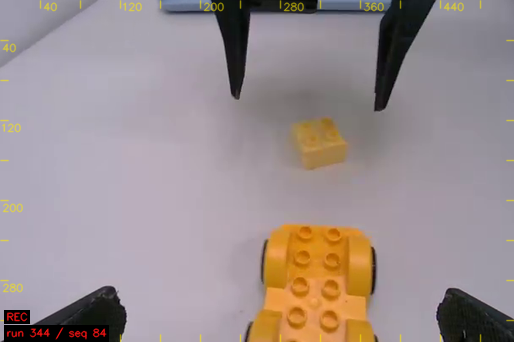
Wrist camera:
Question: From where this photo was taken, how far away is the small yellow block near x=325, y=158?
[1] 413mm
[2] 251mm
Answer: 2

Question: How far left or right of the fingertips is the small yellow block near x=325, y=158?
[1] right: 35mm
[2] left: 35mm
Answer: 1

